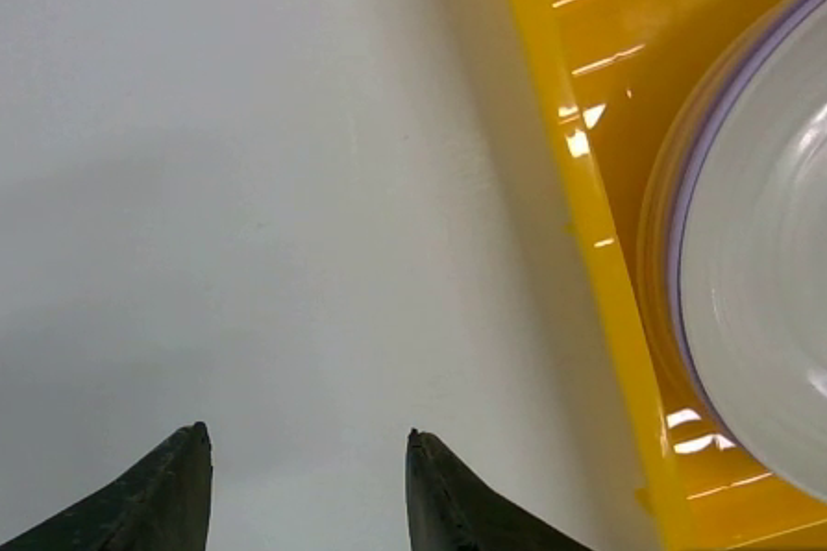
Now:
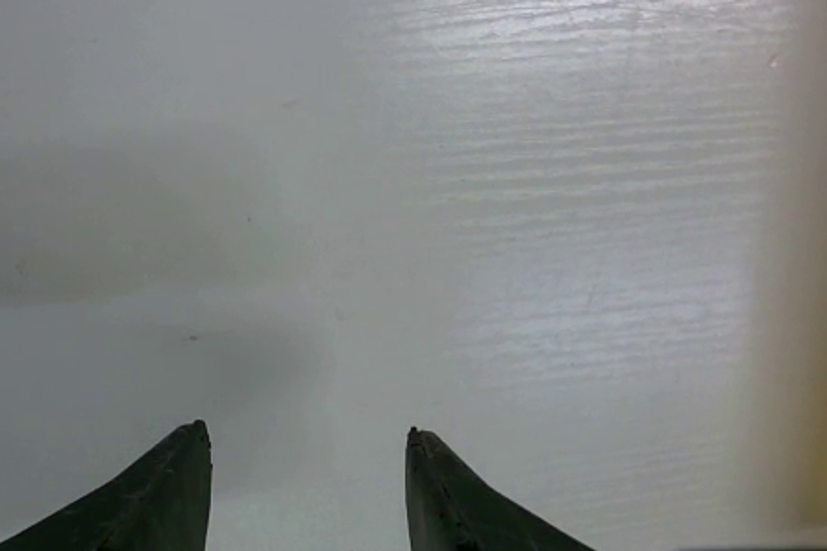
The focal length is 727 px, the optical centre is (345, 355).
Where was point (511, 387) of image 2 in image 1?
[358, 485]
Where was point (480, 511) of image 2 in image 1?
on the gripper
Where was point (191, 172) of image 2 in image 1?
[150, 395]
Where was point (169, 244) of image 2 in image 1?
[147, 433]
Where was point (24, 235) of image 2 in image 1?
[77, 439]
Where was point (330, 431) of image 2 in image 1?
[257, 526]
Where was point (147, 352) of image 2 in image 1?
hidden
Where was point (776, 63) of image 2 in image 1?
[446, 280]
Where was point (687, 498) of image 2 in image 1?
hidden
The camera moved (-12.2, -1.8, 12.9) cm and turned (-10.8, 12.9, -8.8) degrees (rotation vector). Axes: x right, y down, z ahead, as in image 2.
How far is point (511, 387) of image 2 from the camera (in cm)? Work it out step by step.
Match in image 1: (358, 485)
Lens distortion: small
Without the rotation = (358, 485) rotated by (10.8, -12.9, 8.8) degrees = (184, 336)
Disparity in x = 184 − 511 = -327 px
Pixels from centre = 184 − 345 = -161 px
Depth = (focal length × move right − pixels from centre × move ahead) ÷ disparity = (727 × (-12.2) − (-161) × 12.9) ÷ (-327) = (-8869.4 − (-2076.9)) ÷ (-327) = -6792.5 ÷ (-327) = 20.8 cm
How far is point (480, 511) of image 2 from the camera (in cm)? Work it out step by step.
Match in image 1: it moves with the camera, so can't triangulate
Depth by eye ≈ 9.7 cm
